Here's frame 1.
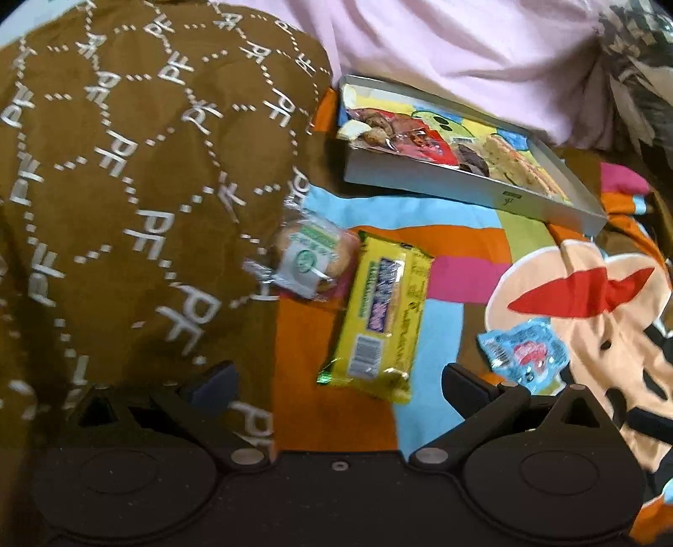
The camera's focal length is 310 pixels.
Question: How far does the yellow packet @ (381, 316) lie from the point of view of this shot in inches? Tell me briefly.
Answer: Its depth is about 7.5 inches.

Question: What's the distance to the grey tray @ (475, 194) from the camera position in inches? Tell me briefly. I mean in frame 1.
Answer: That's 10.7 inches.

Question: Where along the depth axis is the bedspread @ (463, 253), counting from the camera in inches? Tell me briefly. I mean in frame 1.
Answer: 9.7 inches from the camera.

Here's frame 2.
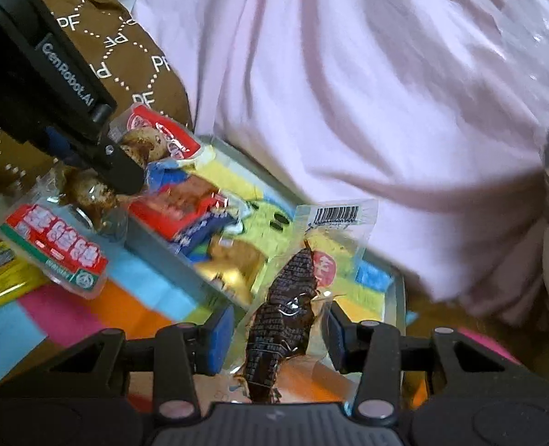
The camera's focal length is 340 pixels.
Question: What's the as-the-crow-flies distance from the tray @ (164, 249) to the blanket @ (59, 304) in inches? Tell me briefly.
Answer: Somewhere around 3.8 inches.

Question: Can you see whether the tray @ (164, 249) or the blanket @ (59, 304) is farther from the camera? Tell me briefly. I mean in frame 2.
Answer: Probably the tray.

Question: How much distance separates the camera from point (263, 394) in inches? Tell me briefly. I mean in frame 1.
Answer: It's roughly 6.1 inches from the lens.

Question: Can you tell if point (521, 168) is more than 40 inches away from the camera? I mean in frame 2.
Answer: No

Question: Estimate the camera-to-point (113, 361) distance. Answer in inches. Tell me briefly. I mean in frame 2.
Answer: Looks like 2.7 inches.

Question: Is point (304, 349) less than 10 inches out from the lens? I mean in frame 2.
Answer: Yes

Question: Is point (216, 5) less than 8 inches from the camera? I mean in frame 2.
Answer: No

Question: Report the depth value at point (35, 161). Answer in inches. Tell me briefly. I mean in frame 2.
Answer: Point (35, 161) sits about 10.6 inches away.

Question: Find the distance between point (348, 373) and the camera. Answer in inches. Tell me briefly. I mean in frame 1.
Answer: Approximately 6.9 inches.

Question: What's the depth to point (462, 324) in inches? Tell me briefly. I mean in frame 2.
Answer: Roughly 13.9 inches.

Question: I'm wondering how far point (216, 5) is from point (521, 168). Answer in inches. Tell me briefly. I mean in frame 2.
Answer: Around 20.5 inches, point to point.

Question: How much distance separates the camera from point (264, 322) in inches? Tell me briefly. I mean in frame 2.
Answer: Depth: 5.0 inches.

